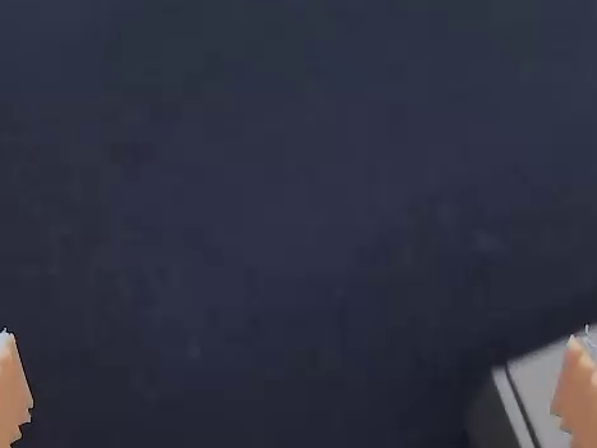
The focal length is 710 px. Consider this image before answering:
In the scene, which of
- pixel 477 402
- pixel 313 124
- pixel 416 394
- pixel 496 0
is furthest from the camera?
pixel 496 0

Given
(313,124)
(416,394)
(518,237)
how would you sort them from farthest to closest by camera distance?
(313,124) → (518,237) → (416,394)

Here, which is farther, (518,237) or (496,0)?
(496,0)

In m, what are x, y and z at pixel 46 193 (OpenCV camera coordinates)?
(-0.169, -0.021, 0.449)

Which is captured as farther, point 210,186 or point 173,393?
point 210,186

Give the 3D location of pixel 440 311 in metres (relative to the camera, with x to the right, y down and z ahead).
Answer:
(0.081, 0.050, 0.395)

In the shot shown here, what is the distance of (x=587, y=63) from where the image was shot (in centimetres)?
47.9

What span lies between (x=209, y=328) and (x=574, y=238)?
0.229m

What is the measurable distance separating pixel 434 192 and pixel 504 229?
5.0 centimetres

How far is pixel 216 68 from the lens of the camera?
48.9cm

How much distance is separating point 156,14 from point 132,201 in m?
0.169

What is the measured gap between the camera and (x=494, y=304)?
1.293 ft

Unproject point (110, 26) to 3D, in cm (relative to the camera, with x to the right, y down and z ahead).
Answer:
(-14.8, -15.6, 51.9)

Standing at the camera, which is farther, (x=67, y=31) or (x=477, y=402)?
(x=67, y=31)

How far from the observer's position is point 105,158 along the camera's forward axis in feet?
1.506

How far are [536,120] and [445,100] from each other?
0.213 feet

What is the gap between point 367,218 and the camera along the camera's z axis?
426 millimetres

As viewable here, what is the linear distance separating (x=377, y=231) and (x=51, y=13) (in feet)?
1.087

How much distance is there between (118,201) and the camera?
0.442 meters

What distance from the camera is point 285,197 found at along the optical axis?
43.6cm

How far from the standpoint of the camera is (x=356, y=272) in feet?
1.344

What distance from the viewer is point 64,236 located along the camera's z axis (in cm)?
43.3

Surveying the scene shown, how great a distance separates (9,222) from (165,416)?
0.575 feet
